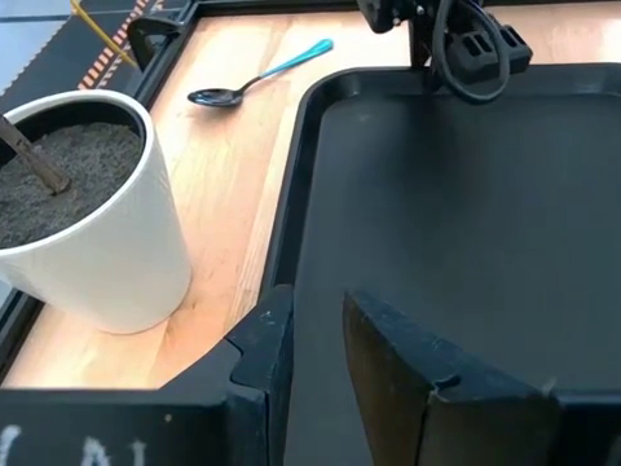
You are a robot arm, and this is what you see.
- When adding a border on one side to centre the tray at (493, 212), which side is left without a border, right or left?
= left
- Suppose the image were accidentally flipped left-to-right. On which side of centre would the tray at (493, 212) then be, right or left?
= left
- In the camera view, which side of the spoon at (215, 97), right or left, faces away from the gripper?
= left
